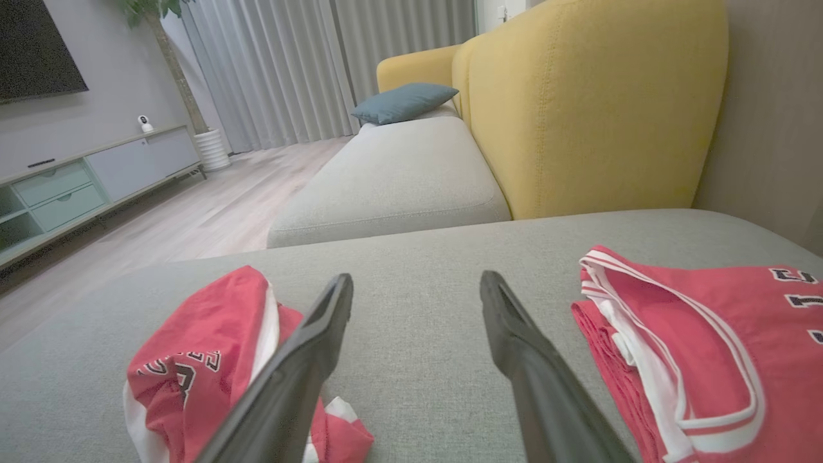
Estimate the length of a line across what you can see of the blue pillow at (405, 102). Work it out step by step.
Real span ~ 53.2 cm
Edges: (359, 118), (450, 87)
Apparent span = sqrt((450 - 359)**2 + (118 - 87)**2) = 96 px
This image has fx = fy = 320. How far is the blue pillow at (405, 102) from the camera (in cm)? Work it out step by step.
Depth = focal length * real span / apparent span = 320 * 53.2 / 96 = 177.3 cm
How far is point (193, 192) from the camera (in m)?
2.558
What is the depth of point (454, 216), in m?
0.655
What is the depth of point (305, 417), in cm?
6.9
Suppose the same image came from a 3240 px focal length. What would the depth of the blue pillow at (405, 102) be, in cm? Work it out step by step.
Depth = focal length * real span / apparent span = 3240 * 53.2 / 96 = 1795.5 cm
